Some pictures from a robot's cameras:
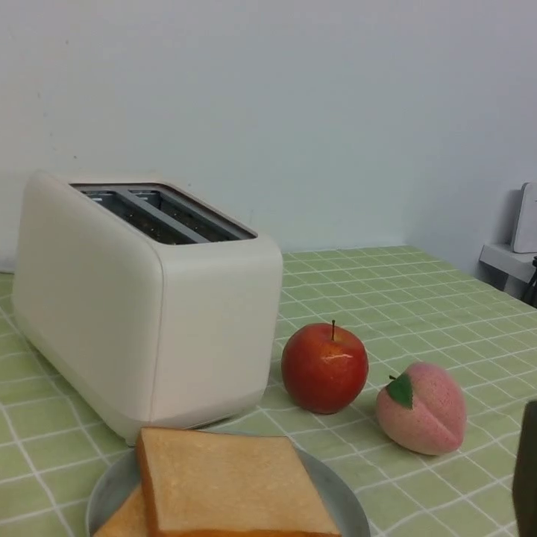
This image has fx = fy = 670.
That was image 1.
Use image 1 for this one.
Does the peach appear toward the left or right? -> right
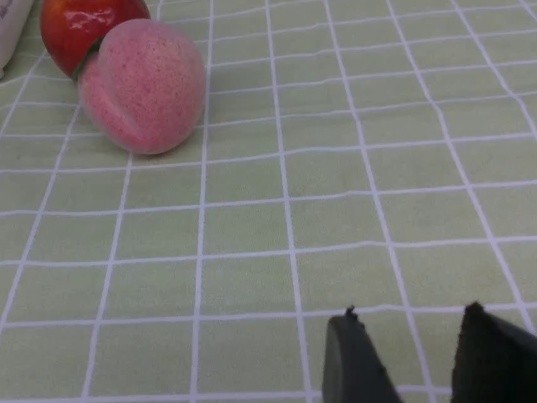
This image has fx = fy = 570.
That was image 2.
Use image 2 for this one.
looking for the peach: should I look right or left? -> left
